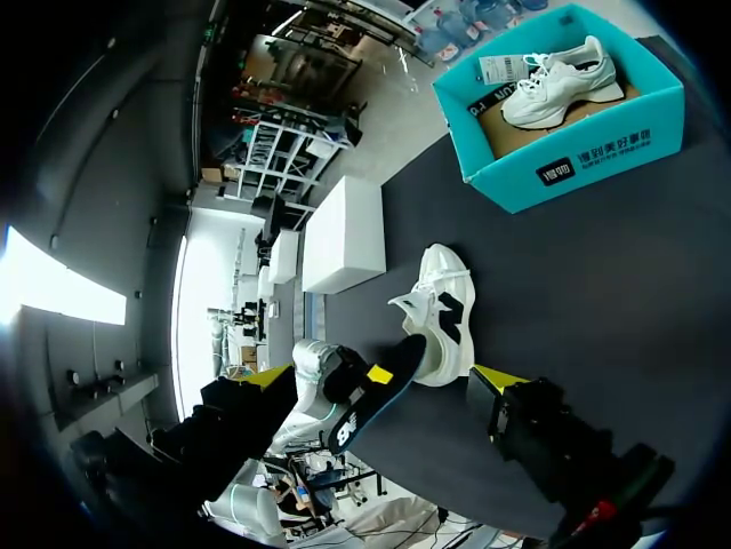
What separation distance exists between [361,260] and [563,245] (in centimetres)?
49.8

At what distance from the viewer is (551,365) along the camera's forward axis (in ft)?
0.999

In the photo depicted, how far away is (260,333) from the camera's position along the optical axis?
344.4 centimetres

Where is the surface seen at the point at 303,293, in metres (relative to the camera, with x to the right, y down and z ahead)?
(-0.489, 0.071, 1.417)

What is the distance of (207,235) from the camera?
3.792 meters

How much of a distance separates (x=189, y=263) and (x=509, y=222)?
199.10 inches

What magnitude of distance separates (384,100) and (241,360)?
4676 mm

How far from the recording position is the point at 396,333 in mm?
642

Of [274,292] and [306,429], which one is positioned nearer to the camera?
[306,429]

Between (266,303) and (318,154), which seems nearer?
(318,154)

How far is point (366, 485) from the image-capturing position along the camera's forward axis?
1.904 metres

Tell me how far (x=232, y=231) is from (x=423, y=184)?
15.487ft

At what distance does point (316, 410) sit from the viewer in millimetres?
528

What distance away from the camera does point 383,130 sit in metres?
2.357

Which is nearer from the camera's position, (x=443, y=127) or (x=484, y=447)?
(x=484, y=447)

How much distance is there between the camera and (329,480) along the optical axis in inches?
73.05

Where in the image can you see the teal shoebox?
(594, 142)

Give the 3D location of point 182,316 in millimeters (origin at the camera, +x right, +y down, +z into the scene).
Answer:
(-3727, 641, 3272)
